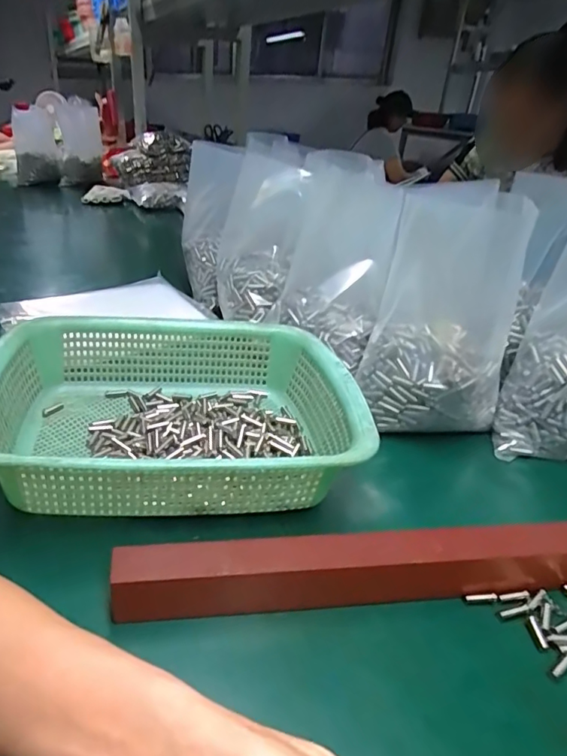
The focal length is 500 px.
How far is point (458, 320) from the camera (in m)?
0.42
